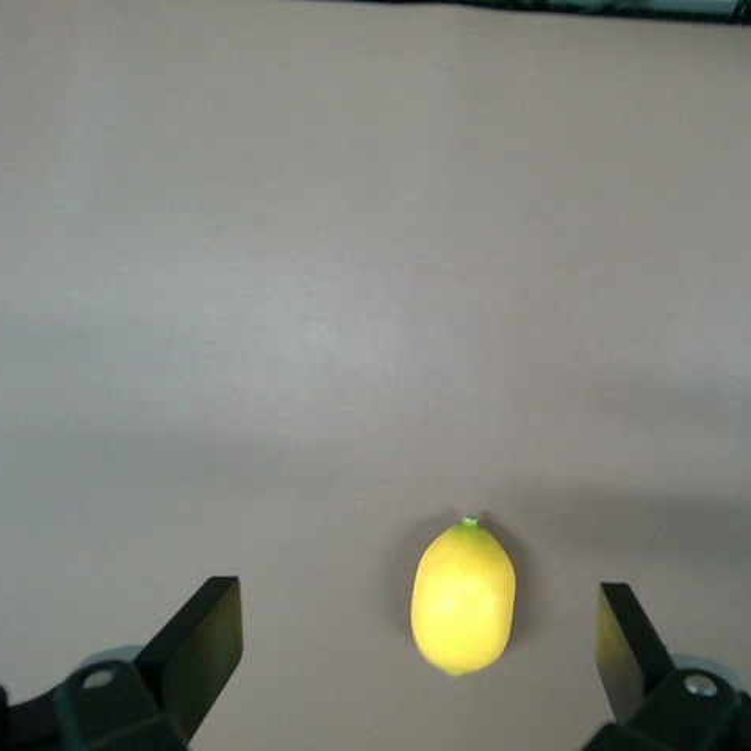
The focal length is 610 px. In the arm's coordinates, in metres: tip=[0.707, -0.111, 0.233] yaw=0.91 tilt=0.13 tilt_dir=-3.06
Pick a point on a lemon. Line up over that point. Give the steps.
Lemon: pixel (463, 598)
Going straight down, the gripper lands at: (475, 477)
Offset right in the picture ≈ -0.005 m
Offset up in the picture ≈ -0.062 m
Picture right, in the arm's axes = (cos(yaw), sin(yaw)) = (cos(0.91), sin(0.91)) = (0.614, 0.790)
Picture up, in the arm's axes = (-sin(yaw), cos(yaw)) = (-0.790, 0.614)
Move = offset right × picture right + offset up × picture up = -0.005 × (0.614, 0.790) + (-0.062) × (-0.790, 0.614) = (0.046, -0.042) m
Target = tip + move = (0.707, -0.111) + (0.046, -0.042) = (0.753, -0.153) m
Distance to move = √(0.046² + (-0.042)²) = 0.062 m
Lined up to begin with (within 0.02 m)? 0.062 ≥ 0.02, so no
